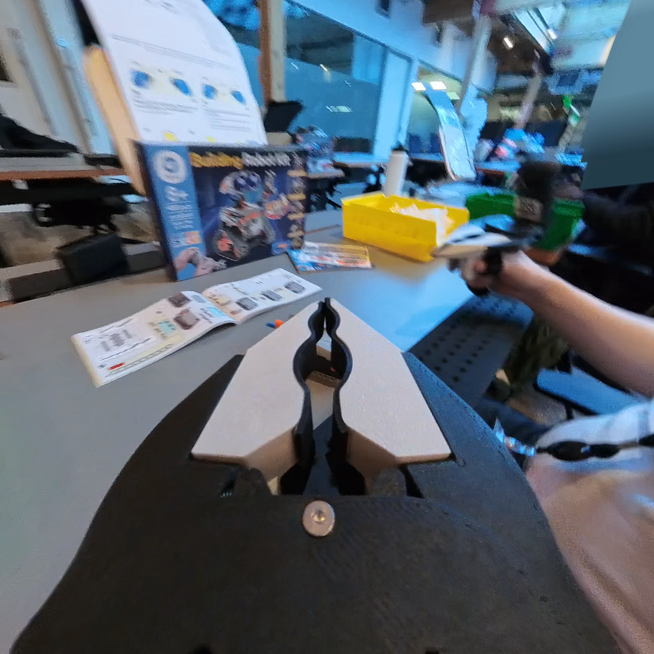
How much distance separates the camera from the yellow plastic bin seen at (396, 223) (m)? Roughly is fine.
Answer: ~0.68m
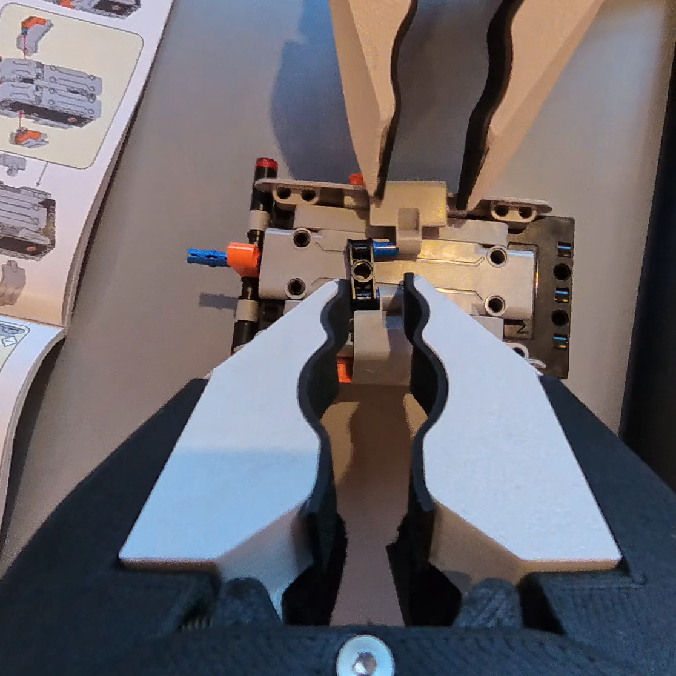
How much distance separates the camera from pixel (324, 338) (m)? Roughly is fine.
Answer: ~0.11m
